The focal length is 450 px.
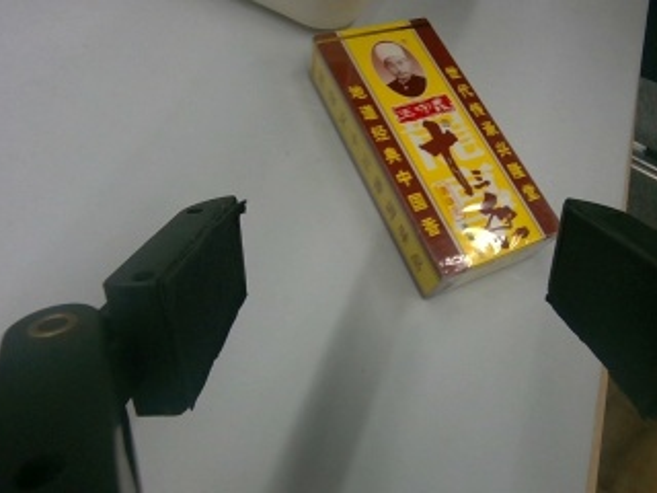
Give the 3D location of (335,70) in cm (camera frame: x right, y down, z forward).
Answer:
(0.3, -7.3, 18.6)

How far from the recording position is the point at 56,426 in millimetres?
56

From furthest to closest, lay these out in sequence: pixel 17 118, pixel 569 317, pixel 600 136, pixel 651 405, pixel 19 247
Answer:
pixel 600 136, pixel 17 118, pixel 19 247, pixel 569 317, pixel 651 405

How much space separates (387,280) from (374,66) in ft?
0.300

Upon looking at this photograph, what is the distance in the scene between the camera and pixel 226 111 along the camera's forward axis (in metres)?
0.198

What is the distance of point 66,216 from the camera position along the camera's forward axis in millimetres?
168

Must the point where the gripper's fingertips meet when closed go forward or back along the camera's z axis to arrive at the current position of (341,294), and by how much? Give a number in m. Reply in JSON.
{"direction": "forward", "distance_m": 0.062}

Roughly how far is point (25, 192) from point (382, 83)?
141 mm

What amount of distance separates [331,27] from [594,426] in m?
0.211

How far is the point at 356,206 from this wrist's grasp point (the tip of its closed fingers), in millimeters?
80

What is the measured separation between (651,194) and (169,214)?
139.5 centimetres

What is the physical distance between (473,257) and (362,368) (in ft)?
0.184

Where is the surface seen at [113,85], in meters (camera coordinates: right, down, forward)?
(-0.090, -0.068, 0.196)

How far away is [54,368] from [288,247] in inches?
4.43

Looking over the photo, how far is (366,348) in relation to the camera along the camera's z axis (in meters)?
0.161

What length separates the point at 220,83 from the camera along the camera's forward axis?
0.205 metres

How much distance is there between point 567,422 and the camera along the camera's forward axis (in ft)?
0.519

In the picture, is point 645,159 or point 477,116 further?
point 645,159

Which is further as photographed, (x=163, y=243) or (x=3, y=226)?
(x=3, y=226)

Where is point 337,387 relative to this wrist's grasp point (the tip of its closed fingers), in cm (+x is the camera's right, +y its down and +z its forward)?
(-1.1, 5.3, 4.7)

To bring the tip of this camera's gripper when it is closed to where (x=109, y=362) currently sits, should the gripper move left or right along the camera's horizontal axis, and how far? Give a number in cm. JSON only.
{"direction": "left", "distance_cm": 4.6}

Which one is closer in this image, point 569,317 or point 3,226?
point 569,317

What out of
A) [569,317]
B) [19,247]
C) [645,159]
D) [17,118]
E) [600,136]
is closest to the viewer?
[569,317]

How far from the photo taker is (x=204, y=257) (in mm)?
88

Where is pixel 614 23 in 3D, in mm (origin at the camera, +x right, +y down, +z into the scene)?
(187, -146, 274)

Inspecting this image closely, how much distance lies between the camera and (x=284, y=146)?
0.195m

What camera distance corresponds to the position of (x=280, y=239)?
175 mm
